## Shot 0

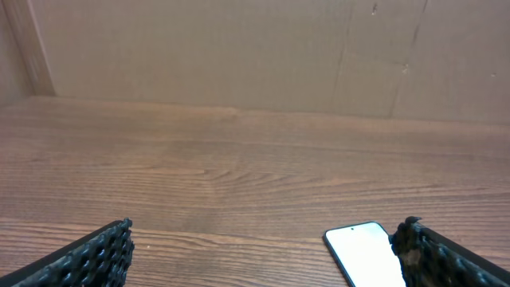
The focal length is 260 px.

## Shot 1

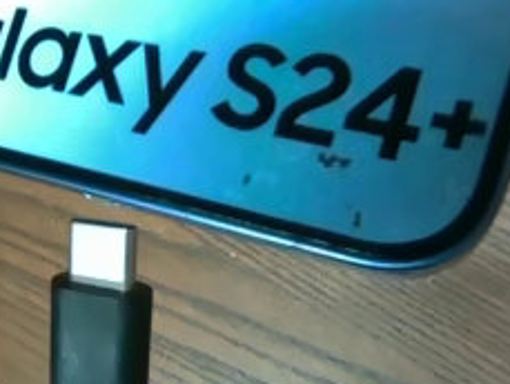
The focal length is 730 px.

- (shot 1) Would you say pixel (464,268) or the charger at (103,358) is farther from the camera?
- Pixel (464,268).
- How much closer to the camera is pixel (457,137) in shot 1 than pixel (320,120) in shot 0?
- 515 mm.
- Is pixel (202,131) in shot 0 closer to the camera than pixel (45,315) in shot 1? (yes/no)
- No.
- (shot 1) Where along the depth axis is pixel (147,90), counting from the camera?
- 76 mm.
